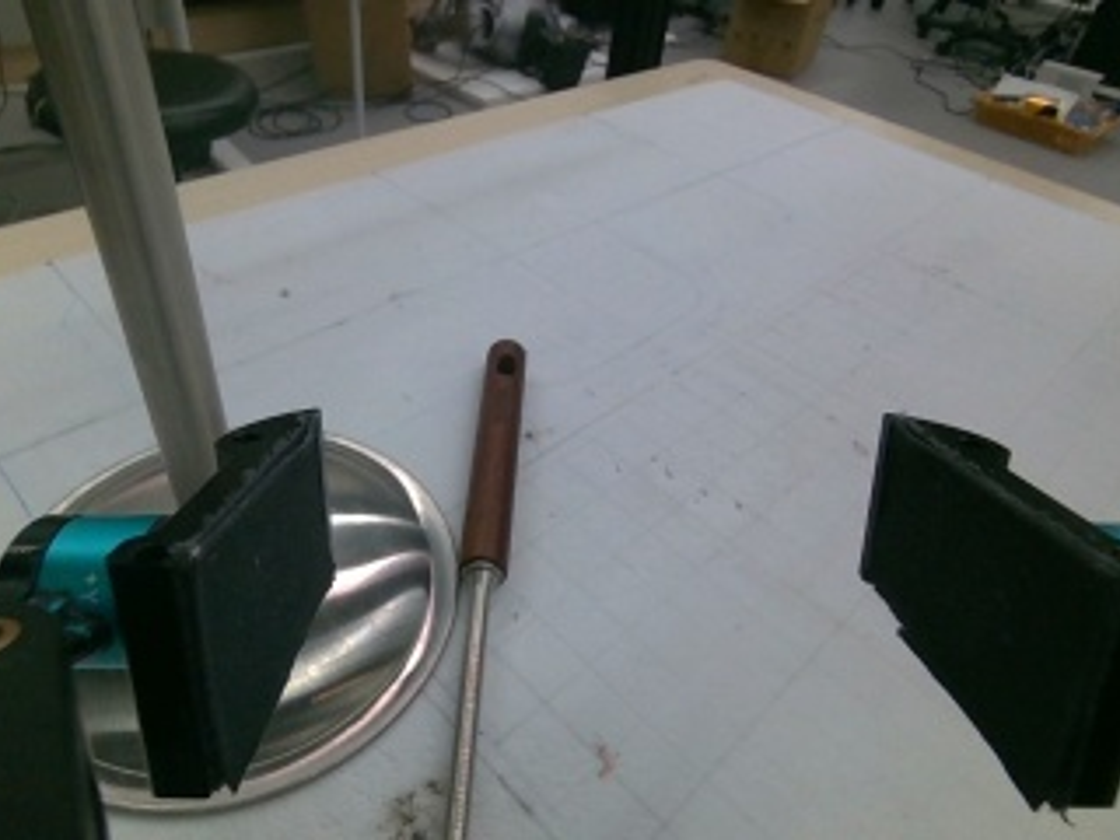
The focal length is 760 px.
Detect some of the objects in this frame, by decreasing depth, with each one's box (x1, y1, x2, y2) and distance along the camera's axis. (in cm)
black office chair: [24, 49, 259, 178], 109.3 cm
wooden handled utensil: [448, 340, 525, 840], 25.6 cm

